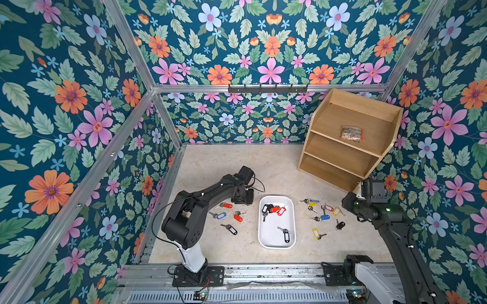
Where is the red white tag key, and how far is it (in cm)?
(324, 207), 94.4 cm
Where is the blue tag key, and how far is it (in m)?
(326, 217), 0.912 m
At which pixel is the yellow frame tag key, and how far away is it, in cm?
(318, 236), 85.2 cm
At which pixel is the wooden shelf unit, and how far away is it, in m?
(349, 132), 0.799 m
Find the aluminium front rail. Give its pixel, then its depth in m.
(126, 277), 0.766 m
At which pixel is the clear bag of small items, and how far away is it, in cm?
(356, 134), 78.7 cm
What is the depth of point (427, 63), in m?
0.750
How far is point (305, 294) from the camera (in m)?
0.714
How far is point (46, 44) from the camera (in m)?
0.505
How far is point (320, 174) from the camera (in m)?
1.051
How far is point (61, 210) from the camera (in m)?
0.525
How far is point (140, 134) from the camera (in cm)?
90.2
